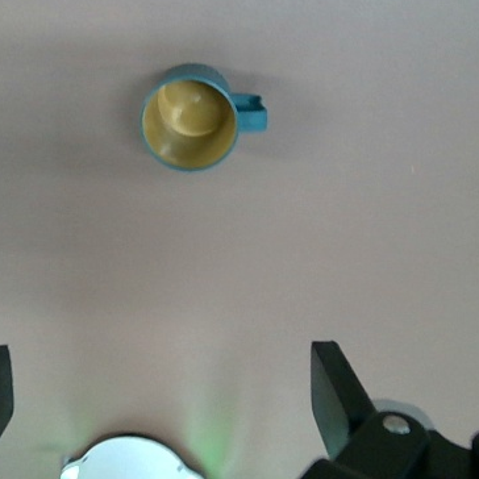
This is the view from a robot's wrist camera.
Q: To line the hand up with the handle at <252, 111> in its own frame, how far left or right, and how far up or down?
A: 0.063 meters to the right and 0.075 meters up
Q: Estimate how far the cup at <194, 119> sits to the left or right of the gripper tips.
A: 0.013 meters to the right
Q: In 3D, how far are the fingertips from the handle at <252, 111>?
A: Approx. 0.310 meters
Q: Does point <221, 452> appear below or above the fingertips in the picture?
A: Below
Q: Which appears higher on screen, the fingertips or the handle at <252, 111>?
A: The handle at <252, 111>
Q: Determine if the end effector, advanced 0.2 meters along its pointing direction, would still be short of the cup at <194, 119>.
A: Yes
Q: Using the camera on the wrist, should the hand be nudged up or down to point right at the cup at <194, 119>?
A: Up
